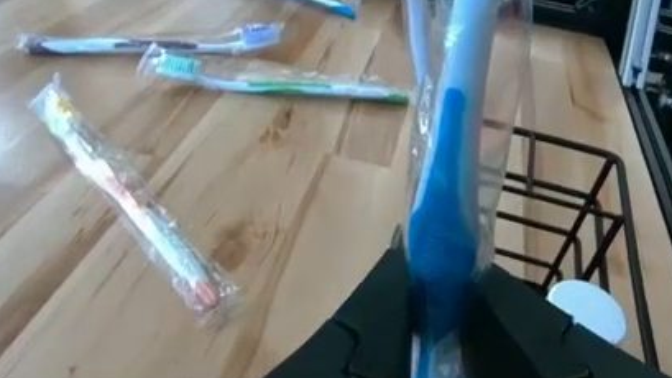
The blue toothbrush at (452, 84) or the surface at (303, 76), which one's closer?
blue toothbrush at (452, 84)
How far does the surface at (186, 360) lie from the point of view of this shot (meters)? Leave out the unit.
0.239
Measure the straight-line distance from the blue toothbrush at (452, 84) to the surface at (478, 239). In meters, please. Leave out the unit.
0.025
